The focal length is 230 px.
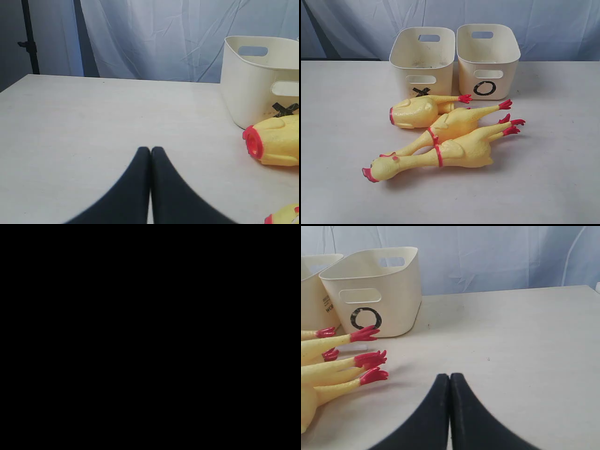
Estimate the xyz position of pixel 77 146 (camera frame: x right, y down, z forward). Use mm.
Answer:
(-130, 82, 421)

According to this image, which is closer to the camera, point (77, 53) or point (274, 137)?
point (274, 137)

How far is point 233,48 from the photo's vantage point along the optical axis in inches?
24.33

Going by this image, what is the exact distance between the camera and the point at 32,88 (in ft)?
2.084

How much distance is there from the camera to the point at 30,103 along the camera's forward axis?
1.834 ft

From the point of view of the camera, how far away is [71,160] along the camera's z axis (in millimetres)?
389

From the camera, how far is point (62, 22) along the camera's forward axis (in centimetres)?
99.5

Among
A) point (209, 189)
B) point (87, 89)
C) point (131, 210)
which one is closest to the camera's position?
point (131, 210)

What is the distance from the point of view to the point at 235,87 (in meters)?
0.478

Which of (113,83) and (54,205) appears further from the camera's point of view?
(113,83)

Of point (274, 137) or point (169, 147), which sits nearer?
point (274, 137)

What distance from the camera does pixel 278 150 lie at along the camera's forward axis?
1.175ft

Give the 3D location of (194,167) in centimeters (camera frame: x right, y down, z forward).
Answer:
(7.5, 10.9, 37.9)

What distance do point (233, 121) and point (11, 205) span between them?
42.7cm

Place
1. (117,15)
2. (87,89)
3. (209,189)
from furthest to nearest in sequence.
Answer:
(117,15), (87,89), (209,189)

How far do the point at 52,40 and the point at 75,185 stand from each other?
0.872 meters

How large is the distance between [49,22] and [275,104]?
0.943 meters

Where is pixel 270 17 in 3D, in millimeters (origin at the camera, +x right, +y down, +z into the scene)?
(383, -264, 730)

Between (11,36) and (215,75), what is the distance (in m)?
0.894

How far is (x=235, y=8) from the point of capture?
72.7 centimetres

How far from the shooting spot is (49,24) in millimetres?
1007

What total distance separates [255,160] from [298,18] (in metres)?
0.561

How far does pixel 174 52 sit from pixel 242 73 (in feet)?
1.353
